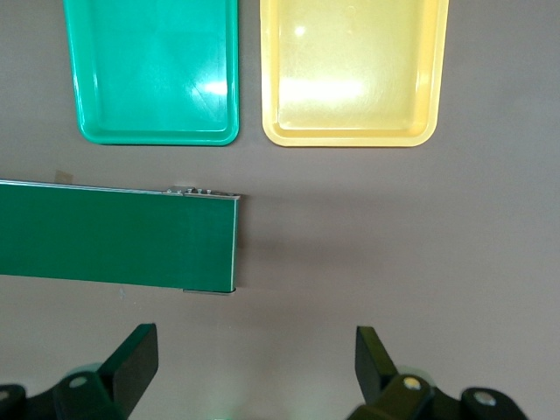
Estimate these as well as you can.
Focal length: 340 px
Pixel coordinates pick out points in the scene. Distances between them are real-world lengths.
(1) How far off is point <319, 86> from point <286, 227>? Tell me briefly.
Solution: About 23.4cm apart.
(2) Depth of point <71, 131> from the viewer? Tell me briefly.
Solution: Depth: 55.0cm.
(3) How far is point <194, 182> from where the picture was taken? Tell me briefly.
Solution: The depth is 56.4cm.
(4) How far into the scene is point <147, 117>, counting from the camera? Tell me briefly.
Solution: Looks like 54.4cm.
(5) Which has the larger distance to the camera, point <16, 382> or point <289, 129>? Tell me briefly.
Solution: The farther one is point <16, 382>.
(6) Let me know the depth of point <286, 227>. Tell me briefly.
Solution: It's 57.7cm away.
